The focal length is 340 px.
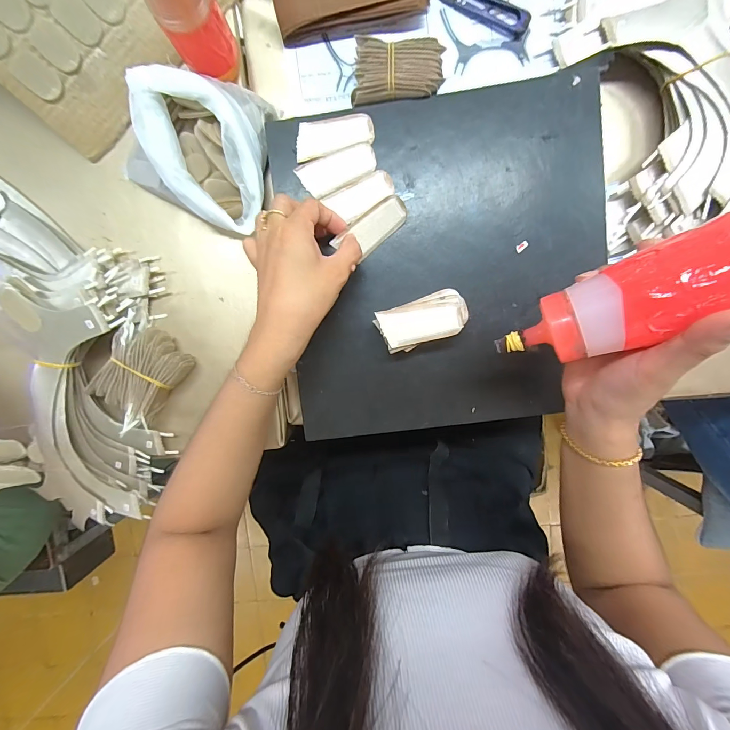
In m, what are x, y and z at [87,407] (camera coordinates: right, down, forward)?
(-0.278, 0.042, 0.345)

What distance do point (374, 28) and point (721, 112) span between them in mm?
307

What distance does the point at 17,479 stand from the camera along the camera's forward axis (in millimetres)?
357

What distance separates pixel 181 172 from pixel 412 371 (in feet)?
0.900

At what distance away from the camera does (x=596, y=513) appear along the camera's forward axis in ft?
0.965

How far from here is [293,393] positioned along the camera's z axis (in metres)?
0.367

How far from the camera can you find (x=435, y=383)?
0.335m

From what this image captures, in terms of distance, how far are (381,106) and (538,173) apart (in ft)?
0.505

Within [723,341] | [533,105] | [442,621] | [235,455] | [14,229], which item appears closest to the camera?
[723,341]

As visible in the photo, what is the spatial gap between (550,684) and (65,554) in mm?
854

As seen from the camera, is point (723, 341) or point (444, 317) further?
point (444, 317)

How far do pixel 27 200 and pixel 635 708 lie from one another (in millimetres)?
582

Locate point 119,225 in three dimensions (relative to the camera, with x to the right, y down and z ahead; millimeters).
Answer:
(-248, -141, 348)

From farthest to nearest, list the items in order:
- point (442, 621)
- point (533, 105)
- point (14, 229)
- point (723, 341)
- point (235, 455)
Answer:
point (14, 229) > point (533, 105) > point (235, 455) > point (442, 621) > point (723, 341)

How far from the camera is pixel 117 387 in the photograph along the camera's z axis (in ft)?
1.089

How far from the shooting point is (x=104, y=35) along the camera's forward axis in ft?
1.004

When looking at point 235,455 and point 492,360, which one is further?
point 492,360

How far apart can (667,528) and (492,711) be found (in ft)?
4.434

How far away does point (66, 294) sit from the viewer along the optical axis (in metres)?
0.318

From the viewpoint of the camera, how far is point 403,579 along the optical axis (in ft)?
0.824

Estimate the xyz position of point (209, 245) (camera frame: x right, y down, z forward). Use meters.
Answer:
(-0.155, -0.120, 0.346)

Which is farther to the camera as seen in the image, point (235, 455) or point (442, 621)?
point (235, 455)

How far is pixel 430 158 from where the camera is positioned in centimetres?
31.5
